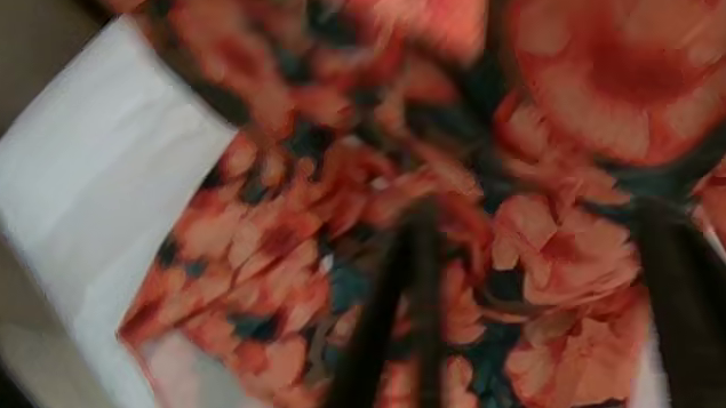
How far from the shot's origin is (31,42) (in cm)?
125.0

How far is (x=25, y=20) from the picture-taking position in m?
1.24

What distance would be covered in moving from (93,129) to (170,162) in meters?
0.11

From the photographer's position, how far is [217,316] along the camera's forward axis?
2.081ft

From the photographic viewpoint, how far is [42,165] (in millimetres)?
810

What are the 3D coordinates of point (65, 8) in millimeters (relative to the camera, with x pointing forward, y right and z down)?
(1293, -475, -316)

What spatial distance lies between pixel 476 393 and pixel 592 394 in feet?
0.28

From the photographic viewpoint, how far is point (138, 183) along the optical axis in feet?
2.45

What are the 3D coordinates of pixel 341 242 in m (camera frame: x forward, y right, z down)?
(0.612, -0.017, 0.032)

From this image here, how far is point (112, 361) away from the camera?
69.2 cm

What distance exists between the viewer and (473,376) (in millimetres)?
525

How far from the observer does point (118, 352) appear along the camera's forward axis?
0.69 m

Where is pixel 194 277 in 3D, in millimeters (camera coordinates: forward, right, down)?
(660, -143, 64)

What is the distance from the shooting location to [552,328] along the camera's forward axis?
510 millimetres
